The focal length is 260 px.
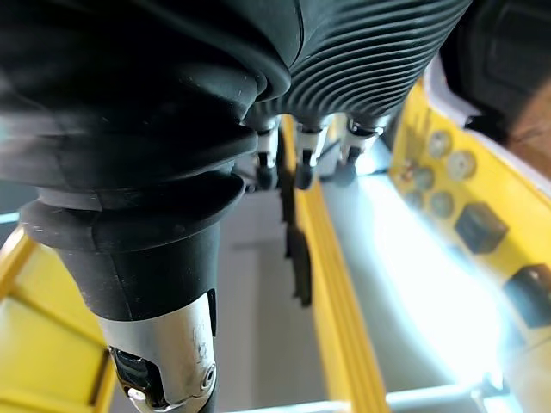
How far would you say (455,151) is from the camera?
747 mm

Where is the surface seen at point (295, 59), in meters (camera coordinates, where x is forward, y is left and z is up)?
(0.073, -0.007, 0.045)

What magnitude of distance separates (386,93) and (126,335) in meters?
0.121

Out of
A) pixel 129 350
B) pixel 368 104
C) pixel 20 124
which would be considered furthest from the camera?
pixel 368 104

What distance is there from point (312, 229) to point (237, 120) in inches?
21.91

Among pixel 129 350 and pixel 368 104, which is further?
pixel 368 104

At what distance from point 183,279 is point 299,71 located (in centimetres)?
7.4

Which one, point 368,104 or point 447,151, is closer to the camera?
point 368,104

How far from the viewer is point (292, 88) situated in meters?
0.093

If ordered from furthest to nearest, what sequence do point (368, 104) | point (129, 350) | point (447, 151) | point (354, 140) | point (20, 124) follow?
1. point (447, 151)
2. point (354, 140)
3. point (368, 104)
4. point (129, 350)
5. point (20, 124)

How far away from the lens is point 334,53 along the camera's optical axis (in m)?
0.079

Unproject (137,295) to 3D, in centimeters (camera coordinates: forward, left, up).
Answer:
(6.0, 3.1, -1.8)

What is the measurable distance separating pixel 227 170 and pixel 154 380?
0.060 metres

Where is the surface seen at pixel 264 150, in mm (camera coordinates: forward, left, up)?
(156, 3, 41)

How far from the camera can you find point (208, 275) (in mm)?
71

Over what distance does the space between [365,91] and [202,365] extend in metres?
0.111

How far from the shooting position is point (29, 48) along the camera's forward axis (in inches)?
1.50

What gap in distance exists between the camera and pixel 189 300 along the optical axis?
0.067 m

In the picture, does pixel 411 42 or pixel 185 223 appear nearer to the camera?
pixel 185 223

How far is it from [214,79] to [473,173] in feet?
2.773

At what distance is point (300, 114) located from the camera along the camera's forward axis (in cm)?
11.3

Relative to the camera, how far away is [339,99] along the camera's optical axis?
0.103m

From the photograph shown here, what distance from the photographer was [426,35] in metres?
0.077
